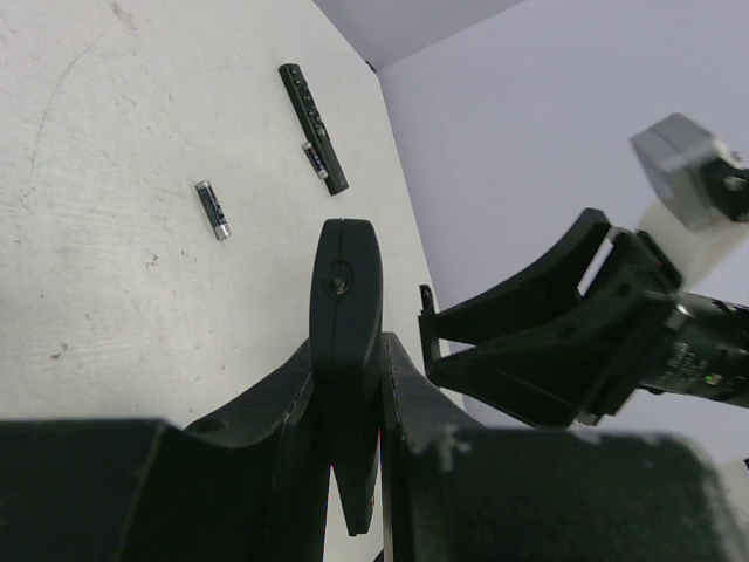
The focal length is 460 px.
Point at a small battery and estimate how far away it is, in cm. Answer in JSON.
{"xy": [208, 199], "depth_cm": 32.8}
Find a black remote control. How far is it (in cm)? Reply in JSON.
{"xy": [293, 76], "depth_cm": 50.8}
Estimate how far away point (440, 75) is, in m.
0.893
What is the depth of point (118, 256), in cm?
25.3
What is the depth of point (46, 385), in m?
0.201
